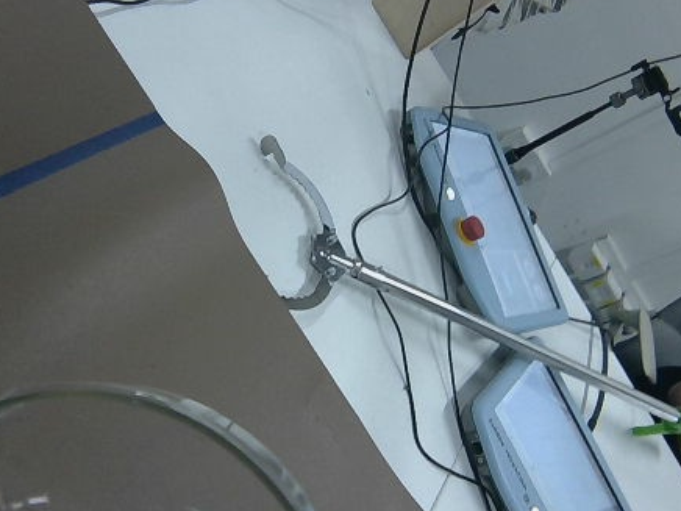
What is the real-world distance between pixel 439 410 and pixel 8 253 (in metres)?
0.522

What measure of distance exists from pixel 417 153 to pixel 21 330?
25.14 inches

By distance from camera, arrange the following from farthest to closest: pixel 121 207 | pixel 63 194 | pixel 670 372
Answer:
pixel 670 372, pixel 121 207, pixel 63 194

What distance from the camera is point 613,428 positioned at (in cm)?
107.2

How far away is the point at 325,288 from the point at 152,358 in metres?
0.314

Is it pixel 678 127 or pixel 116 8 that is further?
pixel 678 127

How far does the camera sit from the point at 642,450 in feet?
3.697

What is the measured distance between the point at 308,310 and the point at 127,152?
0.283 m

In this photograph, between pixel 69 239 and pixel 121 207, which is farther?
pixel 121 207

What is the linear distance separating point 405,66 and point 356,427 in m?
0.668

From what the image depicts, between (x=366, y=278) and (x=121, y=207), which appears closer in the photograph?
(x=121, y=207)

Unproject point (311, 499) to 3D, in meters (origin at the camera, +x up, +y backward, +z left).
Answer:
(-0.147, -0.438, 0.018)

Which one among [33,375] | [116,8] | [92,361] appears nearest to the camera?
[33,375]

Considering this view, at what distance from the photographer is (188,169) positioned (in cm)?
46.9

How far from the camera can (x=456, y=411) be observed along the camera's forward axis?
792mm

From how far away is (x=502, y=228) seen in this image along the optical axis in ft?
3.218

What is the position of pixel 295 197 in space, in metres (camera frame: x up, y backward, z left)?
(0.058, -0.728, 0.045)

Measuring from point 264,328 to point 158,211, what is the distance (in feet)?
0.331

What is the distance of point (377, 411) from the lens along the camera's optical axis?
27.34 inches

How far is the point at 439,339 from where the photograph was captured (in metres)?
0.821

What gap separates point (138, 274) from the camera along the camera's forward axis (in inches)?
15.97

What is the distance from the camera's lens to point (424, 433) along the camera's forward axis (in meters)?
0.733

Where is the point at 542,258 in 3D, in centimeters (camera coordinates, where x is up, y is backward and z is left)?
(-0.4, -103.5, -28.1)
